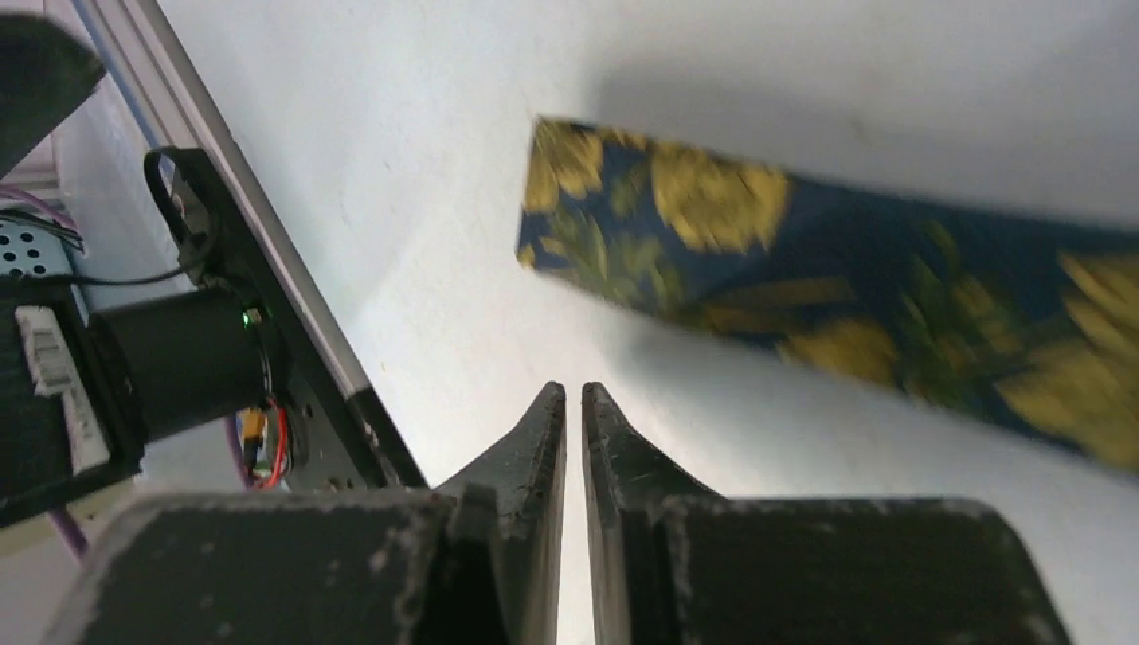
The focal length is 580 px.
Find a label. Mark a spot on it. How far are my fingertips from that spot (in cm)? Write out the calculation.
Where the fingertips would meet: pixel (571, 393), depth ≈ 14.9 cm
Label: pixel (57, 382), depth ≈ 20.7 cm
Forward = object depth - fingertip depth = 20.7 - 14.9 = 5.8 cm
Right of the fingertips ≈ -18.6 cm
Down from the fingertips ≈ 0.3 cm
Total distance = sqrt(forward^2 + right^2 + down^2) = sqrt(5.8^2 + (-18.6)^2 + 0.3^2) = 19.5 cm
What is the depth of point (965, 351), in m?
0.088
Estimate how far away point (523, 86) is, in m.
0.152
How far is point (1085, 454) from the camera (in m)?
0.086
